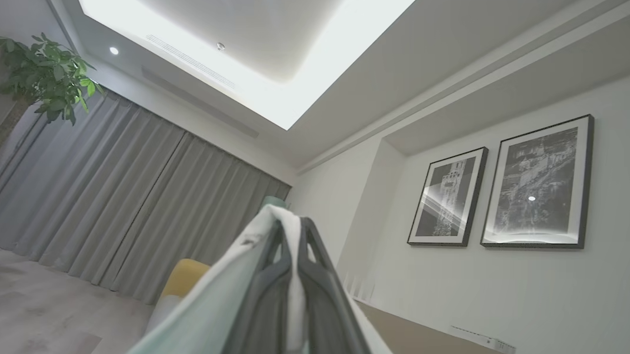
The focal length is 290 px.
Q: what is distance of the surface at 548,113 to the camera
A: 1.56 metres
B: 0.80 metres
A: A
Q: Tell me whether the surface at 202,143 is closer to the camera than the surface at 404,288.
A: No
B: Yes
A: A
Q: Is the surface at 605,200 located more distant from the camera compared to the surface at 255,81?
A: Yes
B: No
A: B
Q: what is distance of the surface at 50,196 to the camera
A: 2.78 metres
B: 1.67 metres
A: A
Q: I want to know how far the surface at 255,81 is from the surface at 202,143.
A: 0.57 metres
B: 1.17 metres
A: B
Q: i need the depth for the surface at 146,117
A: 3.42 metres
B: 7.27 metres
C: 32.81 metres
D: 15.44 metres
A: A
